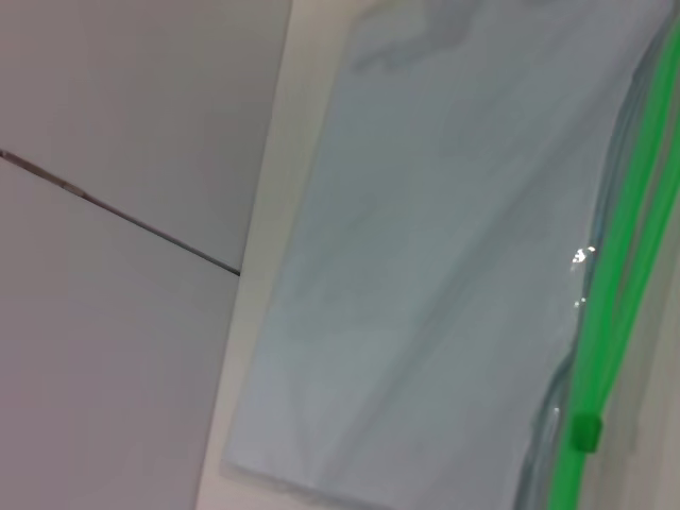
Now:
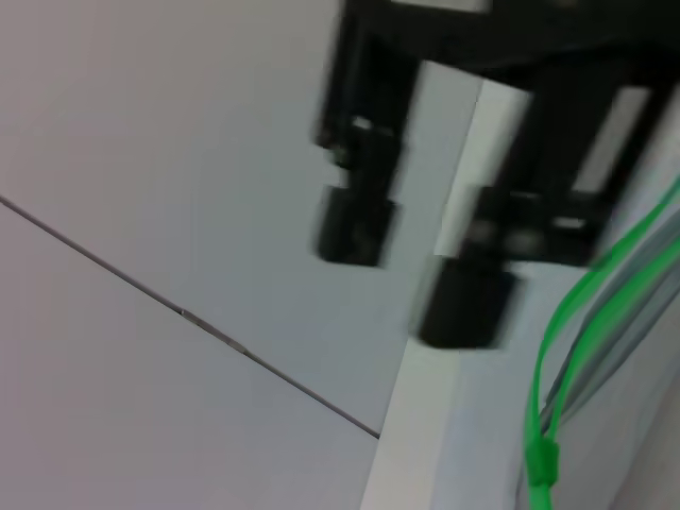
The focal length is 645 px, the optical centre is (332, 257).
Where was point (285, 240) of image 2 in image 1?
[115, 69]
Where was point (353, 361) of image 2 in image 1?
[206, 201]
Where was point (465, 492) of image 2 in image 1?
[331, 311]
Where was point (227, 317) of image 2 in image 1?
[60, 159]
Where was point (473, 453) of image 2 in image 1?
[335, 274]
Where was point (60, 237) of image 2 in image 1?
out of view
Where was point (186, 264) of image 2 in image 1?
out of view
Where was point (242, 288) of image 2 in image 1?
[72, 126]
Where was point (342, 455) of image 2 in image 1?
[205, 294]
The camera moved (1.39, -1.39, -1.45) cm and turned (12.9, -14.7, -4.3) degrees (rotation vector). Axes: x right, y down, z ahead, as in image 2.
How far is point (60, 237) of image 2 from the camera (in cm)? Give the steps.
Same point in image 1: out of view, so can't triangulate
Estimated depth ~ 35.8 cm
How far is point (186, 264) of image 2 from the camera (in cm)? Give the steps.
Same point in image 1: out of view, so can't triangulate
Estimated depth ~ 40.2 cm
